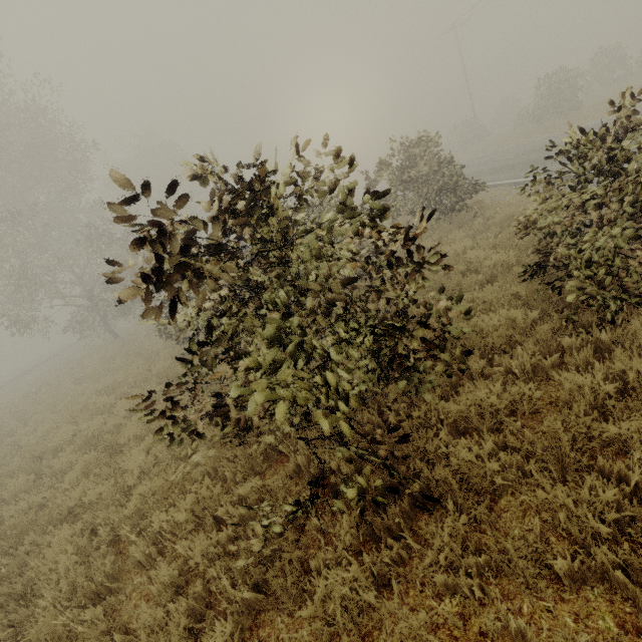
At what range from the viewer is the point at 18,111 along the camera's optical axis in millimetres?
19094

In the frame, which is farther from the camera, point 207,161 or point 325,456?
point 325,456

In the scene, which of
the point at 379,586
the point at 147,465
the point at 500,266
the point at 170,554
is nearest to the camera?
the point at 379,586

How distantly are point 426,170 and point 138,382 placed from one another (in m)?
12.4

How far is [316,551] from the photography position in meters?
3.21

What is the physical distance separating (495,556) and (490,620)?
0.45 m

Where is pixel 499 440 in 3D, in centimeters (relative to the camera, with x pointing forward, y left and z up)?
(344, -191, -128)

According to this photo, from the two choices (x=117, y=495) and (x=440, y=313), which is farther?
(x=117, y=495)

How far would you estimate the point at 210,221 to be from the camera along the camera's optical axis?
2.82 m

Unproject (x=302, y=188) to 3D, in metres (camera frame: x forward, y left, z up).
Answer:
(3.62, 0.21, 1.50)

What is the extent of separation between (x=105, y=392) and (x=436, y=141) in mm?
14690

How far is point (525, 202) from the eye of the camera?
415 inches

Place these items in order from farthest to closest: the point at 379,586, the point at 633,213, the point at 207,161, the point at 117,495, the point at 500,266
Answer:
the point at 500,266 → the point at 117,495 → the point at 633,213 → the point at 207,161 → the point at 379,586

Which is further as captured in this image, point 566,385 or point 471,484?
point 566,385

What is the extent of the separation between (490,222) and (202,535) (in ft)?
34.1

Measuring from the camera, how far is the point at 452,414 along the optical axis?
3.84m

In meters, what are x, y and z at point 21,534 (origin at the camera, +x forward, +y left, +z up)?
(5.72, 5.34, -3.80)

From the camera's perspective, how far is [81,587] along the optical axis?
13.2ft

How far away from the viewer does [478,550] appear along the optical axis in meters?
2.83

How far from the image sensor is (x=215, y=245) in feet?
8.02
